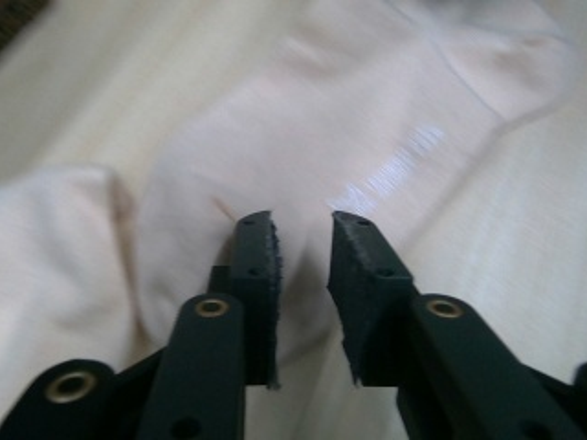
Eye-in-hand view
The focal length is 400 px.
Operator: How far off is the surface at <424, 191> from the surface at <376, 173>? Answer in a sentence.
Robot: The distance is about 1.6 centimetres.
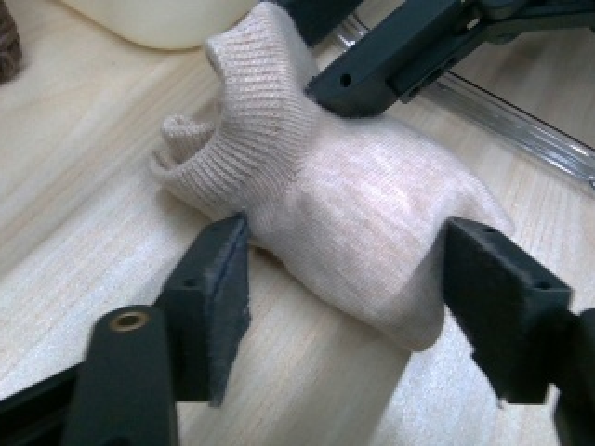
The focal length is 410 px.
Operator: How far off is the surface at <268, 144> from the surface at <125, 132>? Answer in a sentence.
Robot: The distance is about 6.1 centimetres.
